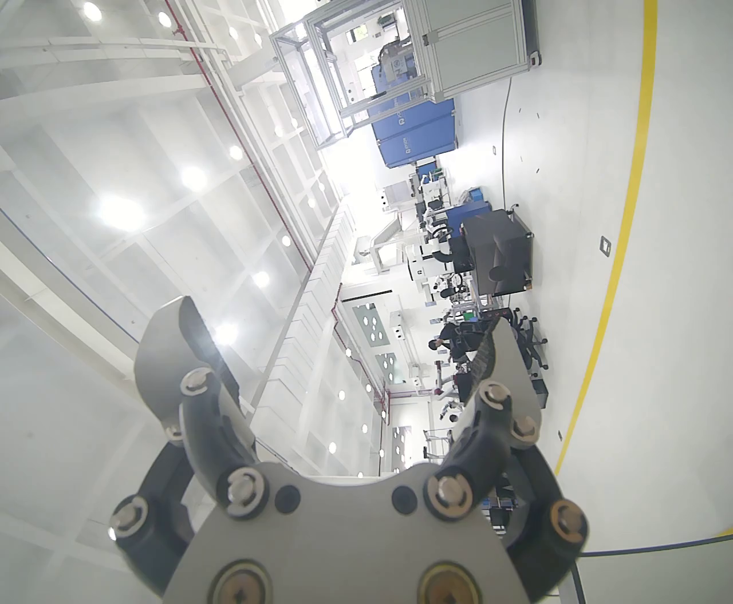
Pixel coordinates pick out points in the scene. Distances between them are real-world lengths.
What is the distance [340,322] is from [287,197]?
3164 mm

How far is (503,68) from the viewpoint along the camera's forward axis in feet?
5.743

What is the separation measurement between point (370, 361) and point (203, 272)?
4899 mm

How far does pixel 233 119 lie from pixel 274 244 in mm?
2547

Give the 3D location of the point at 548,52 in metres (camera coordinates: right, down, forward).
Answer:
(1.214, -1.573, 1.537)

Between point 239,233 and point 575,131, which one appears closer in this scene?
point 575,131

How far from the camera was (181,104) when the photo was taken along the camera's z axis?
4.360 metres

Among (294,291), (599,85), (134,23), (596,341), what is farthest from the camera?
(294,291)

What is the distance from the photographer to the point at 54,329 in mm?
1934

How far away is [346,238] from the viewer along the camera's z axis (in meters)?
7.321

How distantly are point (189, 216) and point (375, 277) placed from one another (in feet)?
13.687

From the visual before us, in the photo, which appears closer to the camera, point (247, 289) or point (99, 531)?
point (99, 531)

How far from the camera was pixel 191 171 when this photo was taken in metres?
4.292

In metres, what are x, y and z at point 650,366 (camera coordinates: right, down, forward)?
(1.509, 0.309, 1.271)

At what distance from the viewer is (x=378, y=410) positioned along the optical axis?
7.669 m

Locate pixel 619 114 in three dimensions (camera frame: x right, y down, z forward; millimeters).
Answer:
(1220, -871, 1120)

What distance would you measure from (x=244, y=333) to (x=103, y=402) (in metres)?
2.415

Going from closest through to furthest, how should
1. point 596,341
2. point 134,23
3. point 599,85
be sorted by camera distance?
point 599,85
point 596,341
point 134,23

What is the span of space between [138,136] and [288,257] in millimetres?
3319

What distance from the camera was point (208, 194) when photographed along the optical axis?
446.8 centimetres

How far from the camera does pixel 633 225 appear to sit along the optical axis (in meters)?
1.236

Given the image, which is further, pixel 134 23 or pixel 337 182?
pixel 337 182

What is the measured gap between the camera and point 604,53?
1063 millimetres
